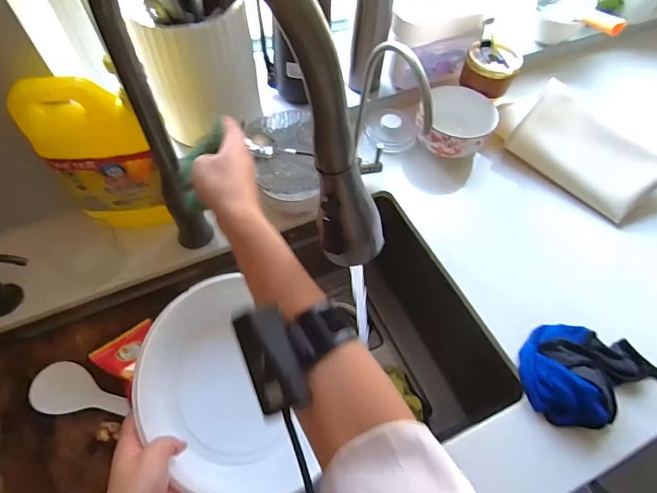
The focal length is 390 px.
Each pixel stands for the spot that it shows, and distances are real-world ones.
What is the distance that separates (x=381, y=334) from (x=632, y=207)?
0.456 metres

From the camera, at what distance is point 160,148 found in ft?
1.331

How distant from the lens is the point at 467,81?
670 millimetres

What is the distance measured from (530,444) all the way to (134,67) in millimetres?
561

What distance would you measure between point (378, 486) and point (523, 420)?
0.313 metres

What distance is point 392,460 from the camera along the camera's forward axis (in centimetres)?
24.0

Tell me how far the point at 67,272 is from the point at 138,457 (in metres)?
0.302

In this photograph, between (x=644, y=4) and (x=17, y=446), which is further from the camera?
(x=644, y=4)

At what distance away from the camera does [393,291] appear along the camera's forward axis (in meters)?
0.756

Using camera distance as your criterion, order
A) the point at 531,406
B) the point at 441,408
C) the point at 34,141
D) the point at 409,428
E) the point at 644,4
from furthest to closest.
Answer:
the point at 644,4
the point at 441,408
the point at 531,406
the point at 34,141
the point at 409,428

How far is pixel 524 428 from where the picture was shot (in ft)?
1.527

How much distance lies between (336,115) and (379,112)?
0.494 m

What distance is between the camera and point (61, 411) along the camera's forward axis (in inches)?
18.79

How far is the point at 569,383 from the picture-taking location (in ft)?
1.468

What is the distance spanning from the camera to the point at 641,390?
0.483 meters

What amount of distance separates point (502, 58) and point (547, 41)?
214 millimetres

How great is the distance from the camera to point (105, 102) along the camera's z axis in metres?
0.419

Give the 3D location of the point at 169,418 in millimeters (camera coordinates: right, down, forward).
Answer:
(-176, 190, 431)

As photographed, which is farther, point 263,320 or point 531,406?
point 531,406

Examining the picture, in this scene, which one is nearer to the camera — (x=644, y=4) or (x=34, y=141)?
(x=34, y=141)

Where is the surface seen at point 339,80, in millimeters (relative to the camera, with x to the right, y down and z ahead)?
(6, -95, 222)

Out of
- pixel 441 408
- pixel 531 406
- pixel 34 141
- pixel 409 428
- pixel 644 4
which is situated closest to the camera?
pixel 409 428

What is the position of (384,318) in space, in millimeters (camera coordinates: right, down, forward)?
(105, 134, 744)
